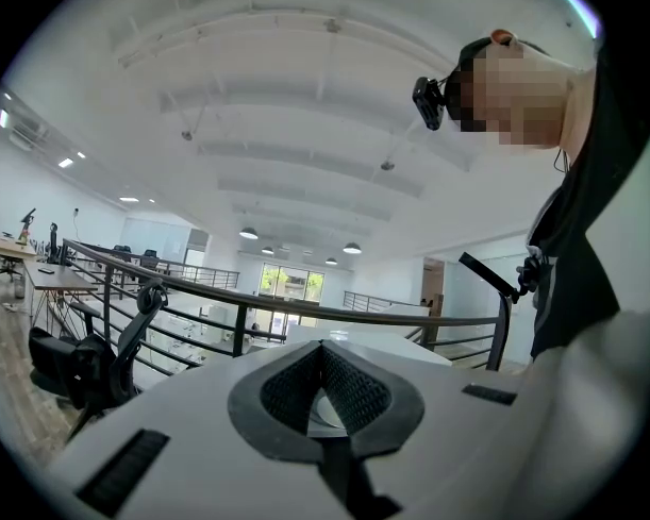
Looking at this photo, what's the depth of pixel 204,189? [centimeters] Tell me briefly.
About 357 cm.
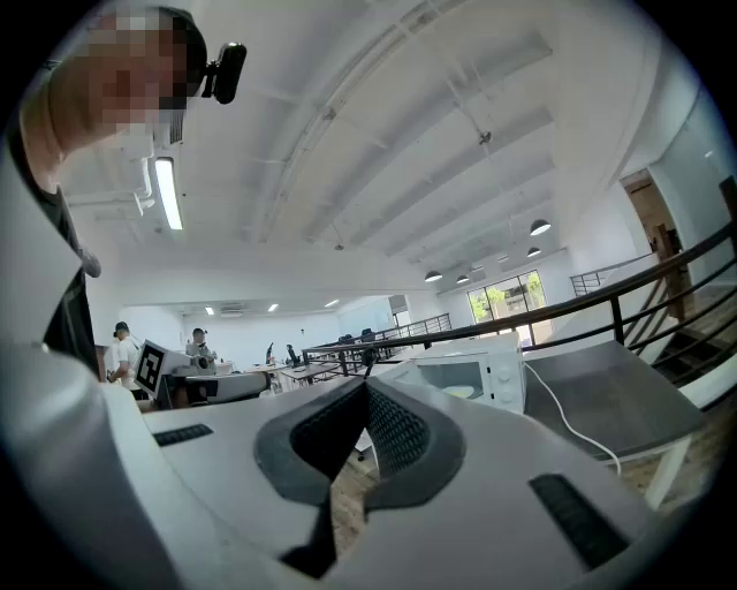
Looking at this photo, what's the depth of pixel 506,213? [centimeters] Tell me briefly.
About 416 cm.
